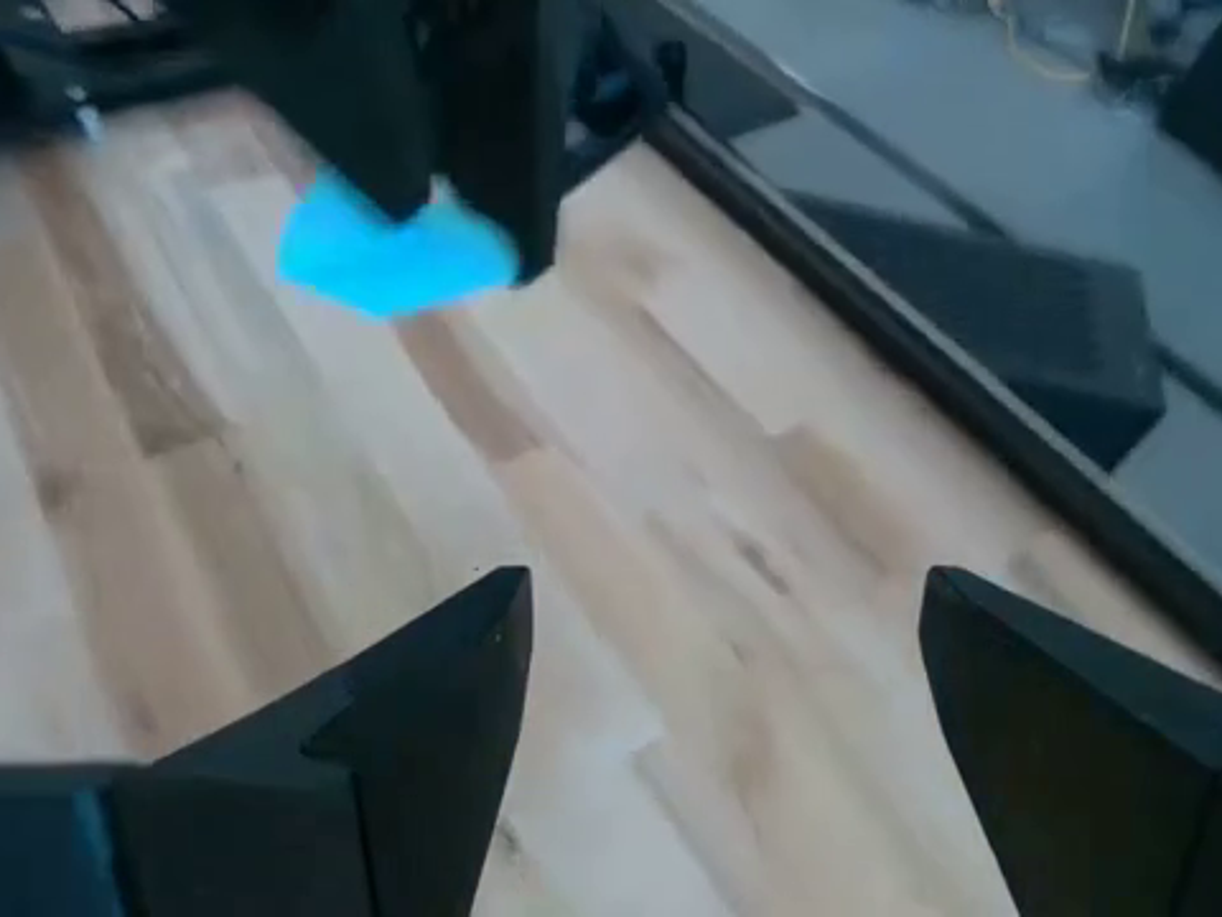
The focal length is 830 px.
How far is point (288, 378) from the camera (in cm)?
42.1
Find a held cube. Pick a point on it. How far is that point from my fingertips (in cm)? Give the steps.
Where the fingertips would meet: at (733, 609), depth ~ 10.9 cm
Held cube: at (400, 253), depth ~ 15.4 cm
Ahead = object depth - fingertip depth = 15.4 - 10.9 = 4.5 cm
Right of the fingertips ~ -5.7 cm
Down from the fingertips ~ -5.8 cm
Straight-line distance = sqrt(ahead**2 + right**2 + down**2) = sqrt(4.5**2 + (-5.7)**2 + (-5.8)**2) = 9.3 cm
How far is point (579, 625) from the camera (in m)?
0.354
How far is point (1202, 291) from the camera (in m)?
2.144
